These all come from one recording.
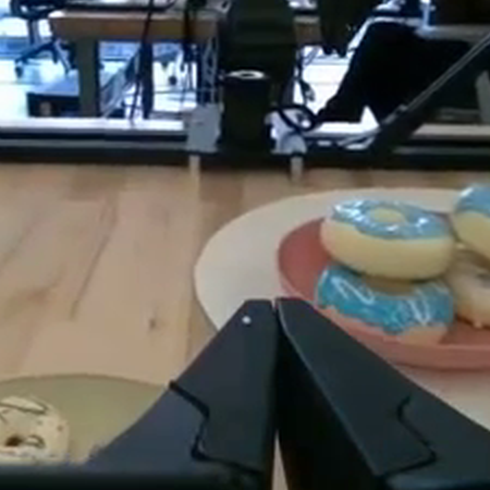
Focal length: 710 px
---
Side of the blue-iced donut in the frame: right.
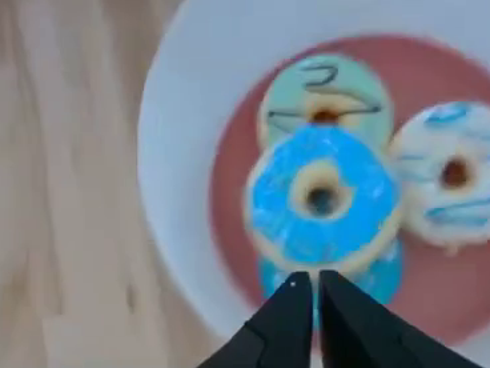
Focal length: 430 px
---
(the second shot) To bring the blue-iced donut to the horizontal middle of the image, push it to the left.
